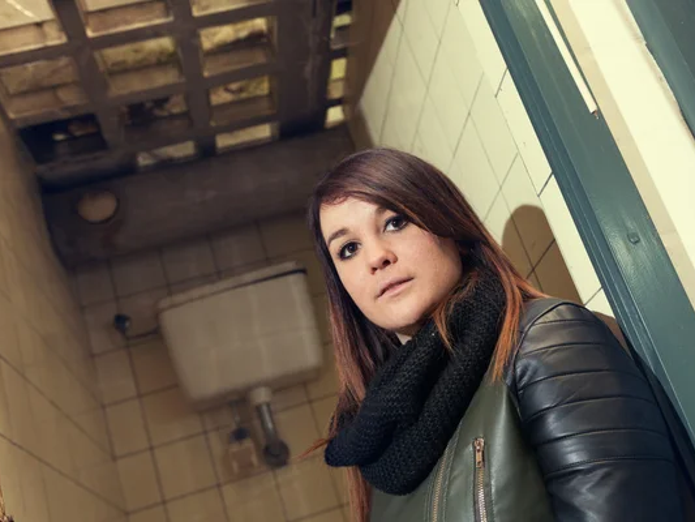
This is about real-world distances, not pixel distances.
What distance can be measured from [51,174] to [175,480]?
1033 millimetres

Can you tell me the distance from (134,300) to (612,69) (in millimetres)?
1867

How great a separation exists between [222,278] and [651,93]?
181 centimetres

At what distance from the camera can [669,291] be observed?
0.91 m

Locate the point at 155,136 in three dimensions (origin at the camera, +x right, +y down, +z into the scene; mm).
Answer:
(-596, -387, 2307)

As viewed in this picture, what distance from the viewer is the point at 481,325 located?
38.0 inches

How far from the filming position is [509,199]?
1.32m

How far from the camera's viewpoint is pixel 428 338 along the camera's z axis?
1016 millimetres

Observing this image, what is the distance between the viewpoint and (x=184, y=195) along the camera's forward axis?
2.42 metres

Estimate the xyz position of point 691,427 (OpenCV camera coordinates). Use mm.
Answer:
(406, 196, 863)

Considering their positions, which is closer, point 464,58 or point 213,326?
point 464,58

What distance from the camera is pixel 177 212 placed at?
95.0 inches

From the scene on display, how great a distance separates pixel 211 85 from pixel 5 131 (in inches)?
22.8

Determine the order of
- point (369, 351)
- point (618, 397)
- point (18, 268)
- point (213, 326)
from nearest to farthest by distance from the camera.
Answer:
point (618, 397) < point (369, 351) < point (18, 268) < point (213, 326)

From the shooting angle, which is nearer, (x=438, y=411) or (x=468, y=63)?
(x=438, y=411)

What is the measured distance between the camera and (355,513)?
1296mm

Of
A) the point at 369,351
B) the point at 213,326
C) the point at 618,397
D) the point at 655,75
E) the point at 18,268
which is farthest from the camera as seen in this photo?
the point at 213,326

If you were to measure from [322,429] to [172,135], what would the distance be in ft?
3.44

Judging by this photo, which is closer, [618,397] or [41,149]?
[618,397]

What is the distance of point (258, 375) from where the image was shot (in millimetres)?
2233

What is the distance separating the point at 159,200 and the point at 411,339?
154 centimetres

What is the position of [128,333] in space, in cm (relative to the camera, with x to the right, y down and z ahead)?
(-71, 24, 242)

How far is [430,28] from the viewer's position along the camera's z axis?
5.10 feet
